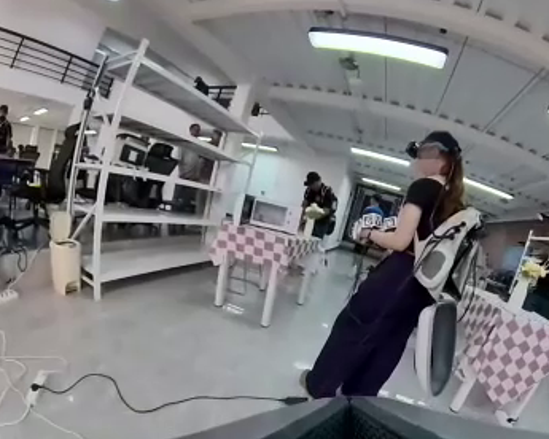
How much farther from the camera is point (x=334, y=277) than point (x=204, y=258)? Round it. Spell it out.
ninety-nine centimetres
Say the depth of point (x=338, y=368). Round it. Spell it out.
ninety-six centimetres
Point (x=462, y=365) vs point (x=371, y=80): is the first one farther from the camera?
no
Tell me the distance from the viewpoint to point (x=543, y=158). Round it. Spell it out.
two hundred twelve centimetres
